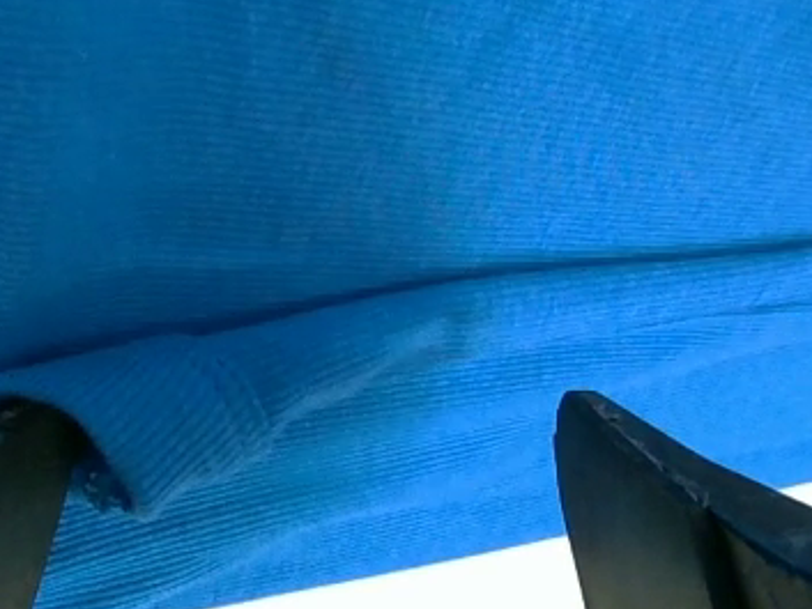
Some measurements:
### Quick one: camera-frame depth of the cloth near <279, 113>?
Around 13.4 cm.

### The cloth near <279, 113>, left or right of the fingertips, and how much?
Best guess: 0.3 cm to the left.

